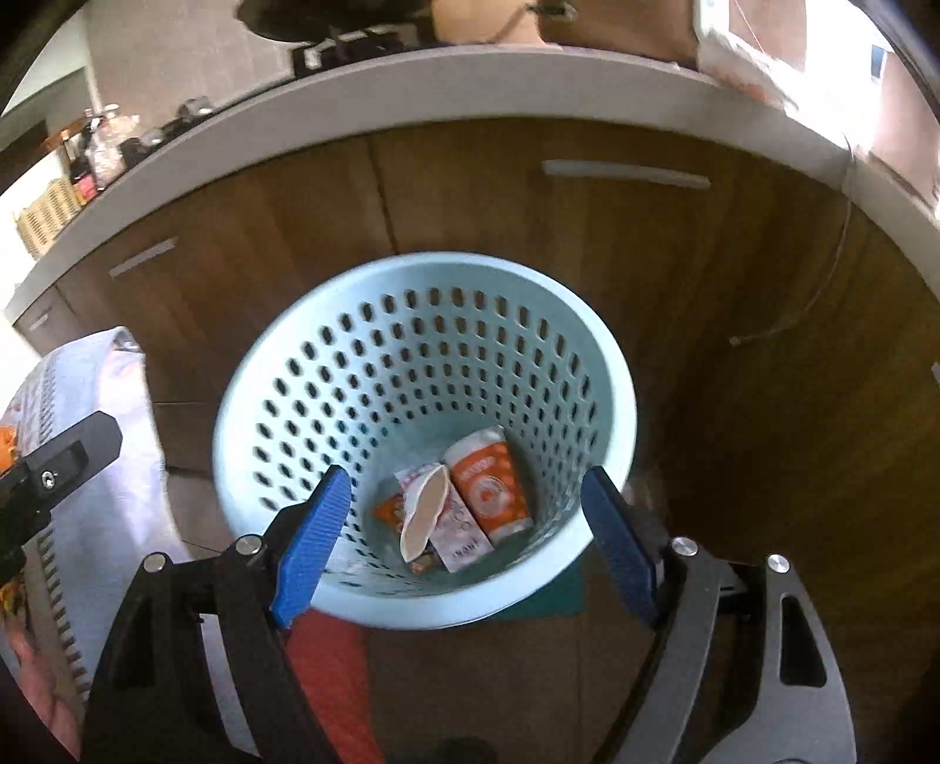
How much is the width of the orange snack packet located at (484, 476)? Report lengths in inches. That'd be about 2.4 inches.
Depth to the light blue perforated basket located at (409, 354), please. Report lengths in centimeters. 35.6 centimeters, roughly.
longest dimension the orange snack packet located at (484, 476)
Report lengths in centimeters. around 11.6 centimeters
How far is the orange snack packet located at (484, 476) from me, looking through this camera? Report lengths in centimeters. Maybe 37.2 centimeters.
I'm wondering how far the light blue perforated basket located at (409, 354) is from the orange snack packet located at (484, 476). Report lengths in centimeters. Best guess: 14.8 centimeters.
